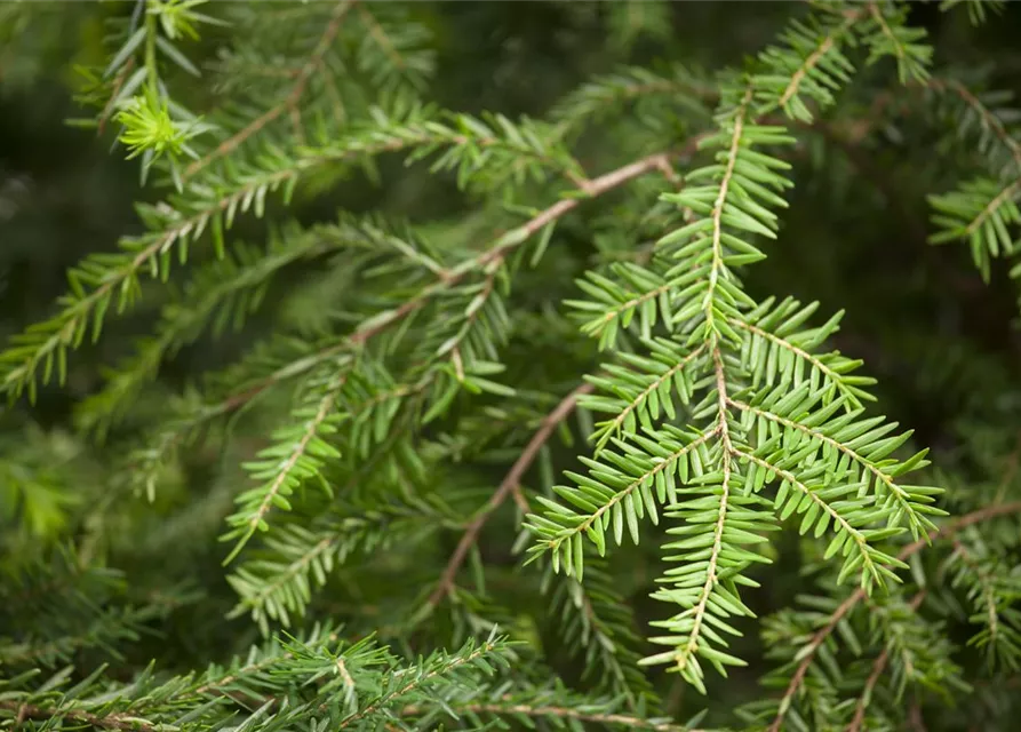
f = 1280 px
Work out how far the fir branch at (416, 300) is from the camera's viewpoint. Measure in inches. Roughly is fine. 18 inches
